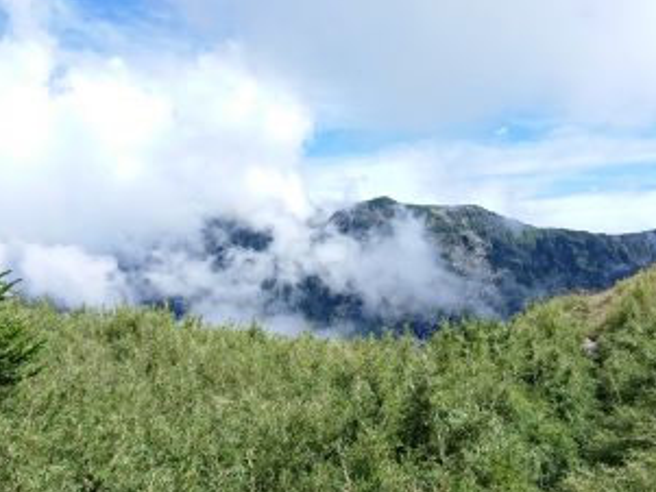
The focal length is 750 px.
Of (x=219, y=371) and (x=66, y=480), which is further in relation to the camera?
(x=219, y=371)

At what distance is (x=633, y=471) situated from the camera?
523 inches

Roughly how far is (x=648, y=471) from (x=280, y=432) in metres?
6.48

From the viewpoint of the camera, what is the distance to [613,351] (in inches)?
939

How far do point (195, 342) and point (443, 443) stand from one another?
843 centimetres

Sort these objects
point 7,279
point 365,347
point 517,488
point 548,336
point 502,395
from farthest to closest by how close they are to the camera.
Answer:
point 548,336 → point 365,347 → point 502,395 → point 7,279 → point 517,488

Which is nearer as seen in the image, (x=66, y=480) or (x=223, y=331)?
(x=66, y=480)

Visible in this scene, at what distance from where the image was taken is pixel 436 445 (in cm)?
1262

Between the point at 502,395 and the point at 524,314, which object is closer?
the point at 502,395

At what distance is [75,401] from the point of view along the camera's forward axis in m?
12.8

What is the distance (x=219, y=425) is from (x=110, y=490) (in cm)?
382

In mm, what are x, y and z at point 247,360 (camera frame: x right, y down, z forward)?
(-1991, 2825, 18337)

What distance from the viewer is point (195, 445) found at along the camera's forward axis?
457 inches

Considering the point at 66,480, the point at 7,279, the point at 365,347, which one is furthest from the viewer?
the point at 365,347

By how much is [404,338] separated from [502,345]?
4.47 meters

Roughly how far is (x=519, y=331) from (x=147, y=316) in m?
11.9

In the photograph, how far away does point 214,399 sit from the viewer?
14.8 meters

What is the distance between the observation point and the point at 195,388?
51.9ft

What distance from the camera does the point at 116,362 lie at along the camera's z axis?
17.3 meters

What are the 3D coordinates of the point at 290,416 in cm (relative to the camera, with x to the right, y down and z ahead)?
(-67, 306, 1332)

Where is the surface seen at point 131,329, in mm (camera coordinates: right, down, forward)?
(-5236, 2244, 19809)

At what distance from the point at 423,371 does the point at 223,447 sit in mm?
4856

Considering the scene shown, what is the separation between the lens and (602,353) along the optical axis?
25397mm
